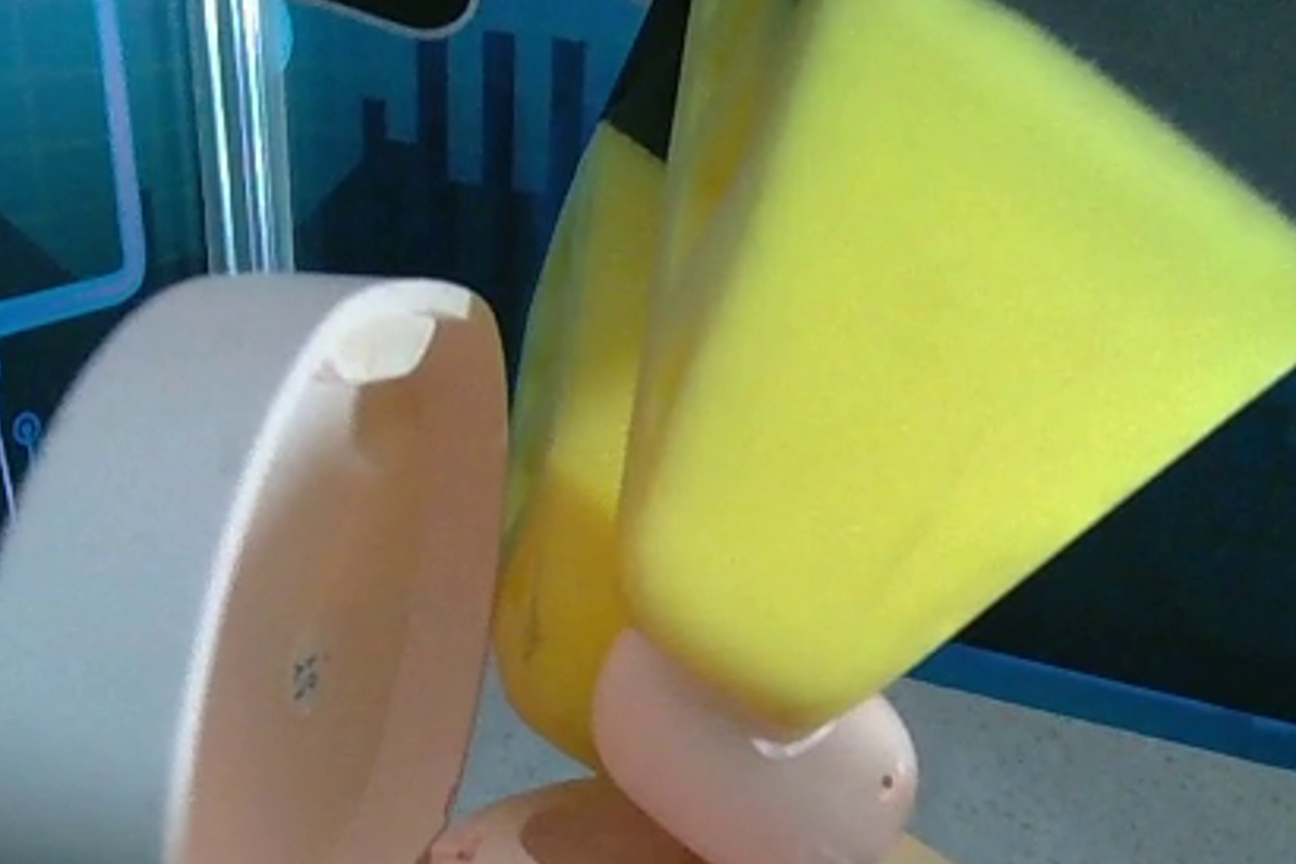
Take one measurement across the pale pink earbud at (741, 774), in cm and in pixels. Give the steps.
Physical span ≈ 2.0 cm
Edge pixels: (596, 736), (906, 819)
Span in pixels = √((906 − 596)² + (819 − 736)²) = 321 px
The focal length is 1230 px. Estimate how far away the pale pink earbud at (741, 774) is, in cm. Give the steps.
Distance from the camera = focal length × physical span / span in pixels = 1230 × 2.0 / 321 = 7.7 cm
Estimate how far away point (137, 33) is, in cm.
66.9
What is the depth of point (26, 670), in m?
0.045
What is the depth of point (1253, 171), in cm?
6.0
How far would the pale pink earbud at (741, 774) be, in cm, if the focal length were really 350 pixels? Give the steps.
Distance from the camera = focal length × physical span / span in pixels = 350 × 2.0 / 321 = 2.2 cm
